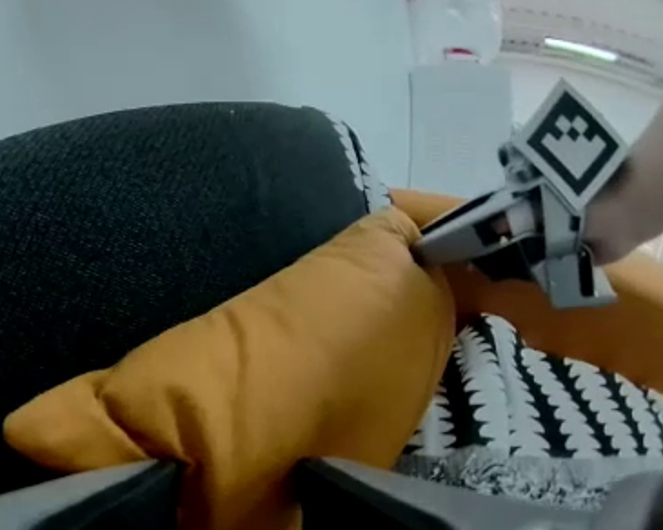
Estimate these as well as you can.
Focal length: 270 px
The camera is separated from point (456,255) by 25.1 cm.
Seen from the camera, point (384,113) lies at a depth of 66.4 cm.
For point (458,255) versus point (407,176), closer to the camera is point (458,255).
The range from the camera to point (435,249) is 25.6 cm.
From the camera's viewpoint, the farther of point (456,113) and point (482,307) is point (456,113).
